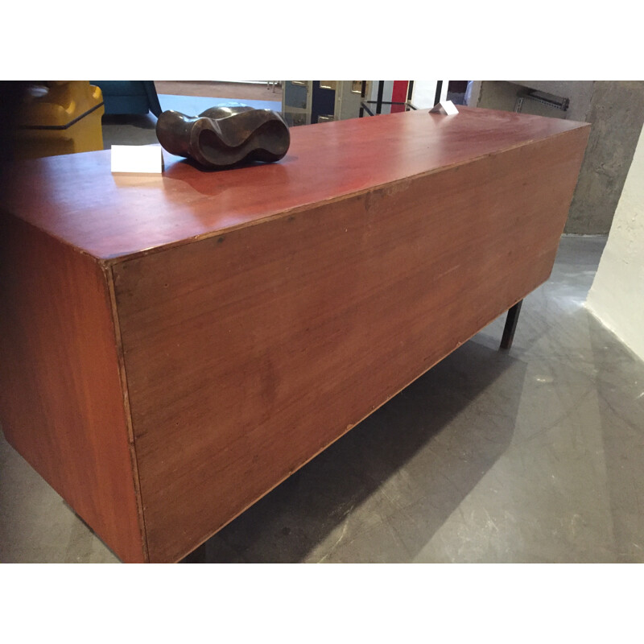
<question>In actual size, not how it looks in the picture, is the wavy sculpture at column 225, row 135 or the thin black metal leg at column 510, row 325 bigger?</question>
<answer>the wavy sculpture</answer>
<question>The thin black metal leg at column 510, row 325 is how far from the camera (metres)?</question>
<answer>3.13 meters</answer>
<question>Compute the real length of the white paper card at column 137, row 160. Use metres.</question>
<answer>0.11 meters</answer>
